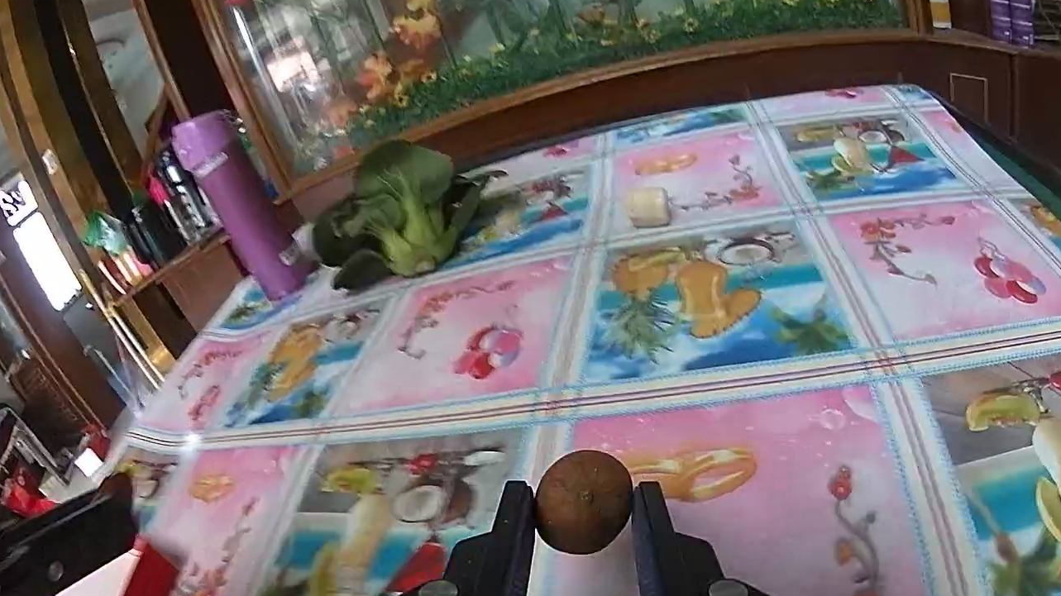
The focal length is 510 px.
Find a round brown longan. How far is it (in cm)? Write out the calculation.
Location: (584, 501)
Opposite edges: (584, 450), (584, 555)
Apparent size = 555 − 450 = 105 px
Physical size ≈ 2.5 cm
Distance = focal length × physical size / apparent size = 510 × 2.5 / 105 = 12.1 cm
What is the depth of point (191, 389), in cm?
37.7
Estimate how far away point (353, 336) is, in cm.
34.1
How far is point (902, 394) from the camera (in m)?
0.17
